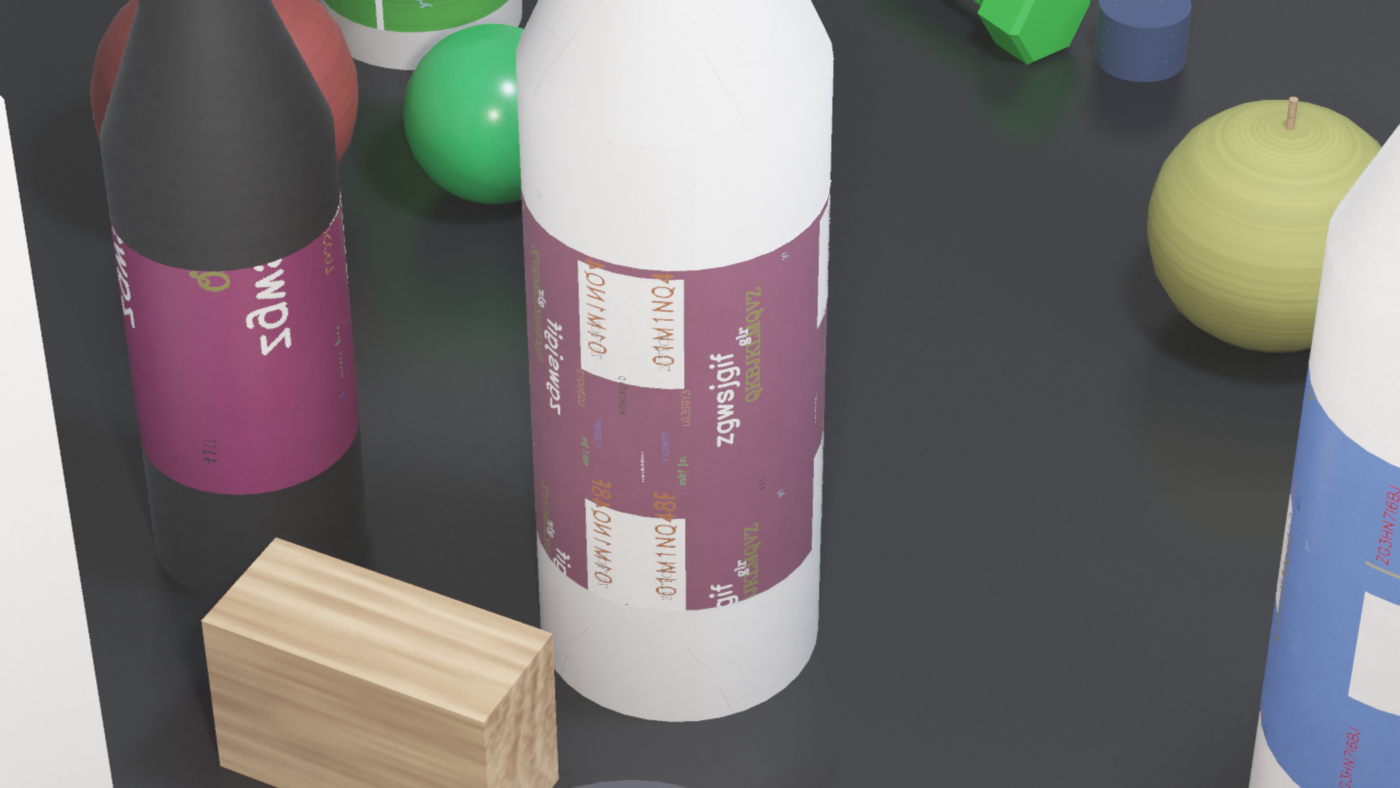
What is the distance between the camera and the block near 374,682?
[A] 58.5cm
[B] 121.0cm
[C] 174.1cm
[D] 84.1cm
[D] 84.1cm
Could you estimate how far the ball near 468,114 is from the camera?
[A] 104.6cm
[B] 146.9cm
[A] 104.6cm
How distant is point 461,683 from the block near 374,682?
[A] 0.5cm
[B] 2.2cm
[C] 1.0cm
[B] 2.2cm
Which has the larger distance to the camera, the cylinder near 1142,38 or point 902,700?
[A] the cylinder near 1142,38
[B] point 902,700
[A] the cylinder near 1142,38
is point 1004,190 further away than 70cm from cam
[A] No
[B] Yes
[B] Yes
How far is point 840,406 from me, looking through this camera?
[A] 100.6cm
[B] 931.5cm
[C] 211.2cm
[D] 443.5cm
[A] 100.6cm
